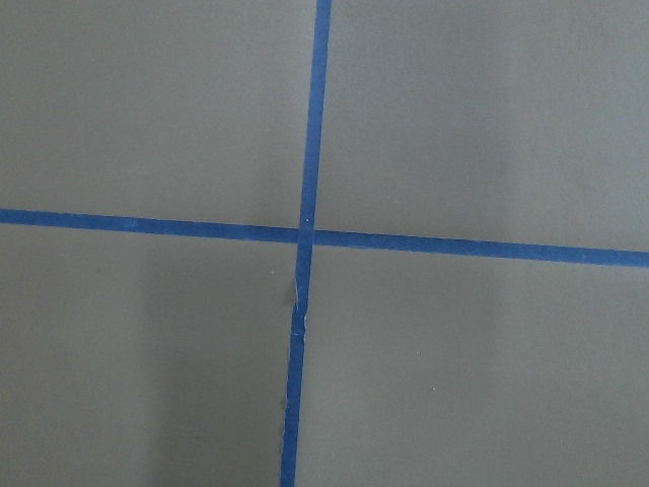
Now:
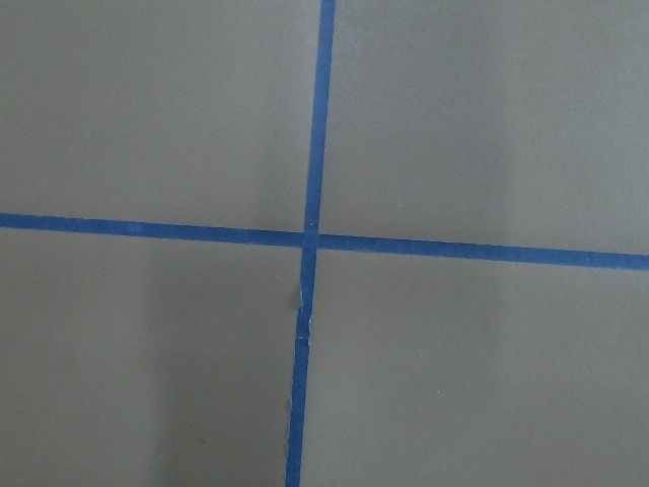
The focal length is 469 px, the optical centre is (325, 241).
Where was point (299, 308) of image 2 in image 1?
[294, 305]
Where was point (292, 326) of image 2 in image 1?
[287, 322]
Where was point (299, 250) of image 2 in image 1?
[294, 246]
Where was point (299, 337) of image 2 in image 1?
[294, 334]
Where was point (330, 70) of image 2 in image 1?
[326, 65]
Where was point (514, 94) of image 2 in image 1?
[512, 90]
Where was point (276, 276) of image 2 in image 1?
[271, 272]
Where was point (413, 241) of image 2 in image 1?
[409, 238]
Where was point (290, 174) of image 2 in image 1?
[286, 169]
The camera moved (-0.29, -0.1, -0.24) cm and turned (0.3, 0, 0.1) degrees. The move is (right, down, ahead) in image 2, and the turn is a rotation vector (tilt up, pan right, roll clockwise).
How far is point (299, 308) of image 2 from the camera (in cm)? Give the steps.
In image 1: (294, 305)
Lens distortion: small
With the camera's turn undone = (294, 305) rotated by (-0.3, 0, -0.1) degrees = (294, 308)
Shift in x = 294 − 299 = -5 px, too small to triangulate
Estimated depth ≈ 31.4 cm
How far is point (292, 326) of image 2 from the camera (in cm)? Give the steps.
In image 1: (287, 322)
Lens distortion: small
With the camera's turn undone = (287, 322) rotated by (-0.3, 0, -0.1) degrees = (287, 325)
Shift in x = 287 − 292 = -5 px, too small to triangulate
Estimated depth ≈ 31.4 cm
